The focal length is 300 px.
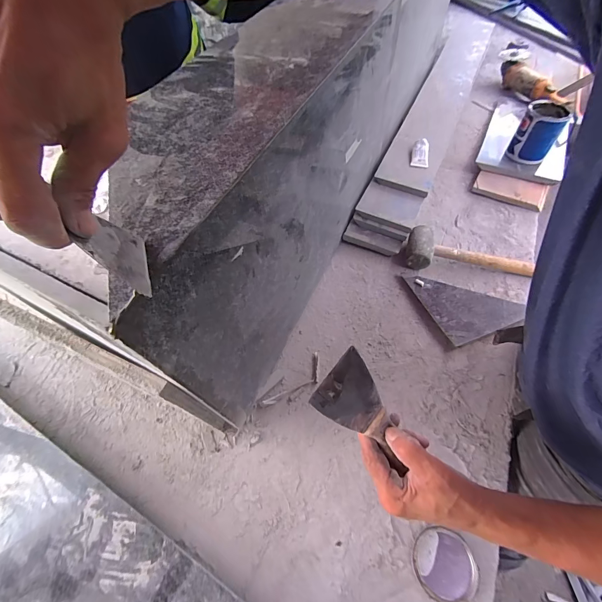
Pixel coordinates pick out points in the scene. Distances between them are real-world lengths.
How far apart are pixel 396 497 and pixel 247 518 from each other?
31.8 cm

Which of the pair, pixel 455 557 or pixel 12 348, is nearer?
pixel 455 557

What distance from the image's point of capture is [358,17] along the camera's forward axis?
0.504 metres

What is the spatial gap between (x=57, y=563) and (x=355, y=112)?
857 millimetres

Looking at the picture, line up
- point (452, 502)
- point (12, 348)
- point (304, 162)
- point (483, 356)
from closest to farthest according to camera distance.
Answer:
point (452, 502), point (304, 162), point (483, 356), point (12, 348)

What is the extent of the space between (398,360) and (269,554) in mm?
401

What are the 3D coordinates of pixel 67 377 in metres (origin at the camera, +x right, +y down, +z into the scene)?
(-0.504, 0.165, 0.655)

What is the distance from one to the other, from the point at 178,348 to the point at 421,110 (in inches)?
41.64

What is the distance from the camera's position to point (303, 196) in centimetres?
46.5

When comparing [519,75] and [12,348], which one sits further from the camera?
[519,75]

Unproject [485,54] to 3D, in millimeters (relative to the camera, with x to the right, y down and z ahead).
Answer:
(732, -979, 1206)

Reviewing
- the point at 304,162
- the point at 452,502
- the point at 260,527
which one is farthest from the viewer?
the point at 260,527

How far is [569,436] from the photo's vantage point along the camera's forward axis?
371mm

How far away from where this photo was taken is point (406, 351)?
0.638m

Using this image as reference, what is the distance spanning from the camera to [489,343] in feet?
2.072

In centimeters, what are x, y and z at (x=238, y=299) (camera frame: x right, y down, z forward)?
(-7.8, -0.2, 37.8)

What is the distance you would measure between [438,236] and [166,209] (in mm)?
726

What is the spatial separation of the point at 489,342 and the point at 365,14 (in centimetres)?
64.6

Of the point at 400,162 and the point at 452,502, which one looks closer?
the point at 452,502

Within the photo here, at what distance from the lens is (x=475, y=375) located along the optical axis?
1.980 feet

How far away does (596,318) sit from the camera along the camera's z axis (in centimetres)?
23.0

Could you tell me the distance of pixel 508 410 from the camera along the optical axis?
22.22 inches

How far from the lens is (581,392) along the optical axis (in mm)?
289
